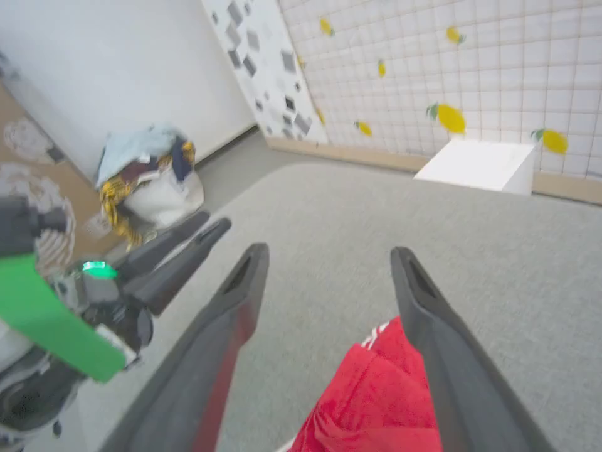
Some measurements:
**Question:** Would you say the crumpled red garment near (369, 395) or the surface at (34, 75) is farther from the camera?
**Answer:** surface at (34, 75)

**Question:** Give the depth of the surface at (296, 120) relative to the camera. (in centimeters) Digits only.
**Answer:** 137.8

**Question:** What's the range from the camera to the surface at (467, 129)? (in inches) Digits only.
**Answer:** 32.2

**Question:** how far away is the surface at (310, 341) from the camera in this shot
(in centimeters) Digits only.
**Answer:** 27.8

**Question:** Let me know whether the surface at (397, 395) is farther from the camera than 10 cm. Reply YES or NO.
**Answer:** YES

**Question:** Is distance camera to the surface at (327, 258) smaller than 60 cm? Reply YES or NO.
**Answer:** YES

